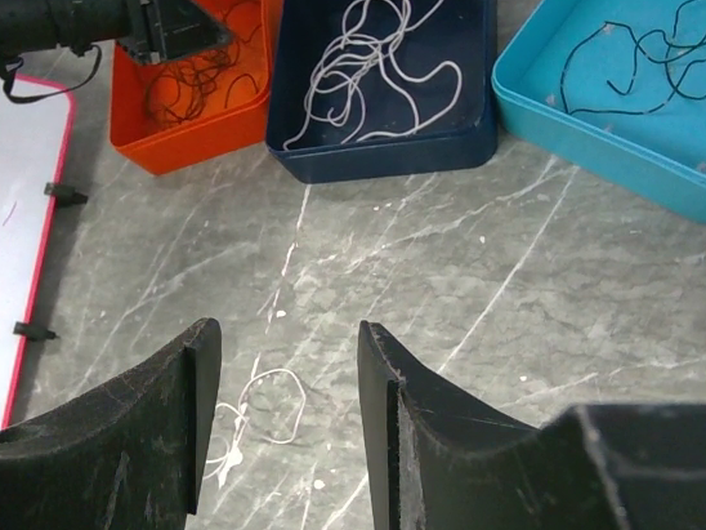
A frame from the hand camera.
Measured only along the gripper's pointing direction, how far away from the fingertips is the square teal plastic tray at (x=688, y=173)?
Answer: About 18 centimetres.
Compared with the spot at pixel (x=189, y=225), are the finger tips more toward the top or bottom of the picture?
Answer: The finger tips are nearer the bottom of the picture than the spot at pixel (x=189, y=225).
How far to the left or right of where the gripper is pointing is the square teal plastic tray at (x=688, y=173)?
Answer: About 23 centimetres to the right.
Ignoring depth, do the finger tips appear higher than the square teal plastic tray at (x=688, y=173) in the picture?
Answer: No.
